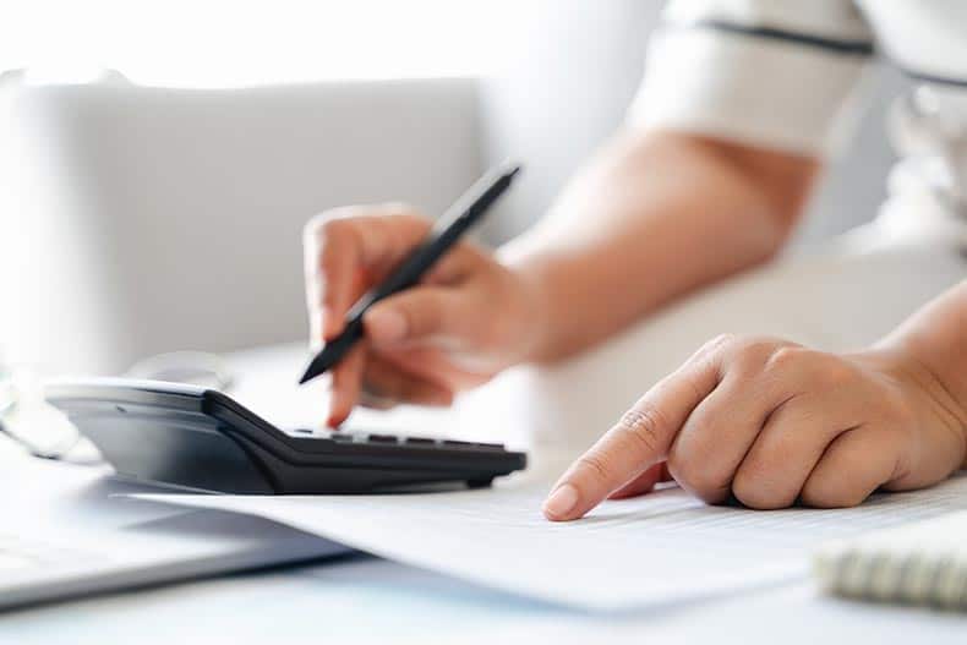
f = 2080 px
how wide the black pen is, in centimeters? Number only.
1.0

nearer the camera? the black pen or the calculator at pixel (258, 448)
calculator

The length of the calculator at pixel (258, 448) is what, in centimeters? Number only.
16.2

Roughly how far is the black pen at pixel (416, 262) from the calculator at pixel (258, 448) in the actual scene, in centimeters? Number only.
23.6

